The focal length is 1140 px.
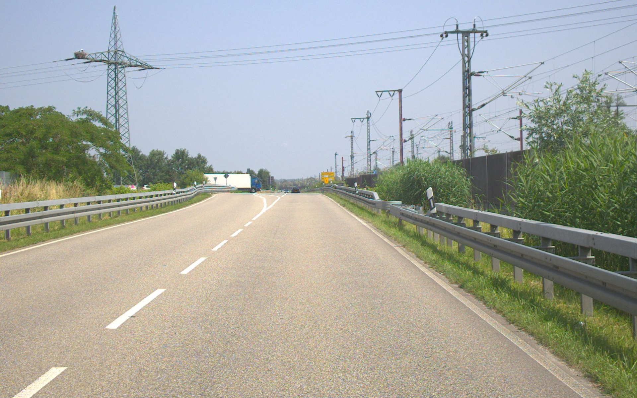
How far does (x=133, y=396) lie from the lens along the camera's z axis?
7.93 metres

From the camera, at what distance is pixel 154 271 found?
59.0 ft

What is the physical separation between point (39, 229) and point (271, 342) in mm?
19415

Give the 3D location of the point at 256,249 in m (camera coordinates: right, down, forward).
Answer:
(-1.26, 1.14, 23.91)

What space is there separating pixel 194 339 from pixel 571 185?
1068 cm

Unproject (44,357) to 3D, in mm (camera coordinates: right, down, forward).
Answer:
(-2285, 1357, 9548)

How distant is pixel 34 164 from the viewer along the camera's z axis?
4362cm

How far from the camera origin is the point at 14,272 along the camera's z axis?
1801 centimetres

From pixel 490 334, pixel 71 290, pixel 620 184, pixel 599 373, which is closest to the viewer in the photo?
pixel 599 373

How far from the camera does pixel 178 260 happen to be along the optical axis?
20.6m

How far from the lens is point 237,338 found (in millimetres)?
10754

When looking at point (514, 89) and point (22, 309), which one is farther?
point (514, 89)

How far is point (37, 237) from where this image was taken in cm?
2767

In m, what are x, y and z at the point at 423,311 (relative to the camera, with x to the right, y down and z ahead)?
(1.23, 1.33, 13.02)

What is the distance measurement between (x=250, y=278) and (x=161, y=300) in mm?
3153

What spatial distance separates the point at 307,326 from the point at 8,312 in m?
3.51

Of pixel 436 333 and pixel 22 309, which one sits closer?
pixel 436 333

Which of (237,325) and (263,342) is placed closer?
(263,342)

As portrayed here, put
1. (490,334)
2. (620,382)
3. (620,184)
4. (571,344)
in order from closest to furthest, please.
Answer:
(620,382) < (571,344) < (490,334) < (620,184)

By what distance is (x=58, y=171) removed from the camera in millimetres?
45340

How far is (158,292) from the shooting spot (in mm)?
15017

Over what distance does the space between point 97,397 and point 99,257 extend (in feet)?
44.7

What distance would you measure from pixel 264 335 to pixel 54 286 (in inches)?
221
